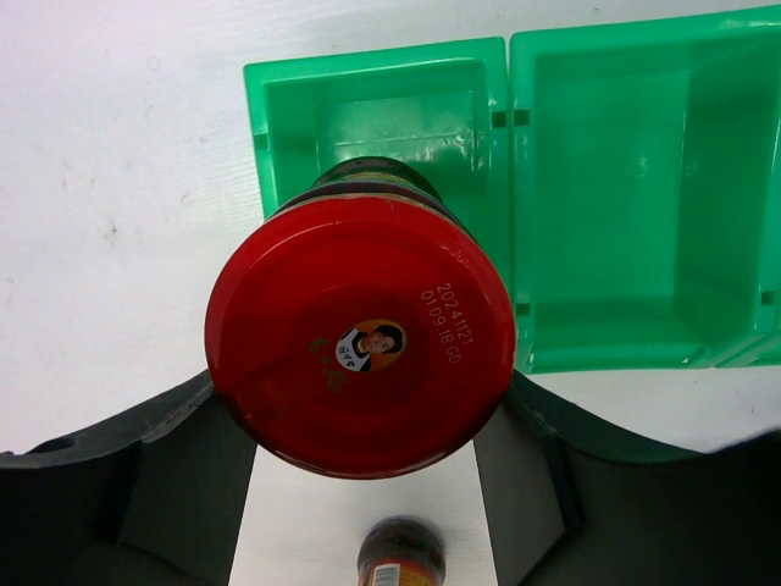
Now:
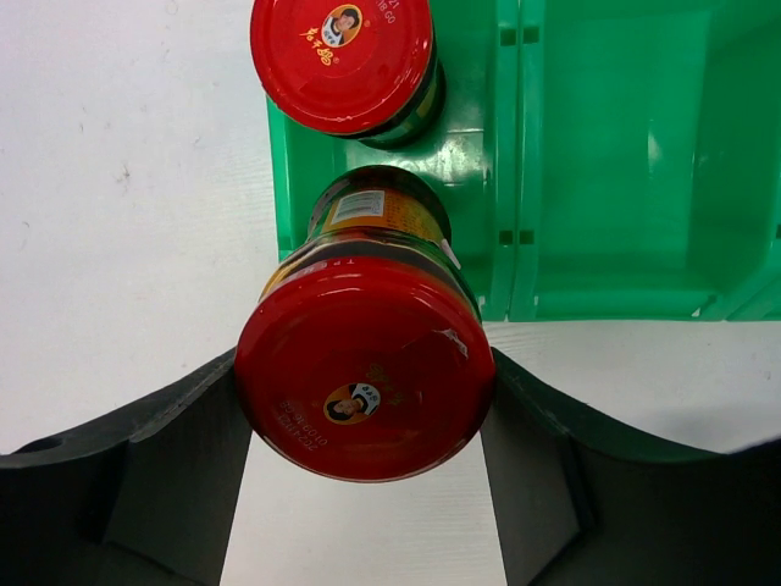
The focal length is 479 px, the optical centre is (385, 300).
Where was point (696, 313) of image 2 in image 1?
[685, 360]
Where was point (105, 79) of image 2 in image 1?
[87, 142]
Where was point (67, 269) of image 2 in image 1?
[57, 329]
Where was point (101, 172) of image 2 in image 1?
[88, 234]
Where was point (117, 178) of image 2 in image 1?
[105, 240]
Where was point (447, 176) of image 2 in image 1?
hidden
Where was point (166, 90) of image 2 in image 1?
[151, 152]
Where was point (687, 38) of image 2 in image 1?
[668, 96]
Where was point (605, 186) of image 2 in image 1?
[594, 237]
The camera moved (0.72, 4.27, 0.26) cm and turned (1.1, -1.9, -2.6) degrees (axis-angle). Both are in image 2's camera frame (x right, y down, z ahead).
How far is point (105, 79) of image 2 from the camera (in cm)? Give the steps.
Match in image 1: (87, 142)
Lens distortion: small
Without the rotation = (87, 142) rotated by (-1.1, 1.9, 2.6) degrees = (117, 142)
Parallax in y = 142 − 79 = 63 px
Pixels from centre = 142 − 300 = -158 px
Depth = (focal length × move down − pixels from centre × move ahead) / parallax = (479 × 4.27 − (-158) × 0.26) / 63 = (2045.33 − (-41.08)) / 63 = 2086.41 / 63 = 33.1 cm
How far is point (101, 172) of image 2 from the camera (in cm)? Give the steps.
Match in image 1: (88, 234)
Lens distortion: small
Without the rotation = (88, 234) rotated by (-1.1, 1.9, 2.6) degrees = (113, 232)
Parallax in y = 232 − 172 = 60 px
Pixels from centre = 232 − 300 = -68 px
Depth = (focal length × move down − pixels from centre × move ahead) / parallax = (479 × 4.27 − (-68) × 0.26) / 60 = (2045.33 − (-17.68)) / 60 = 2063.01 / 60 = 34.4 cm
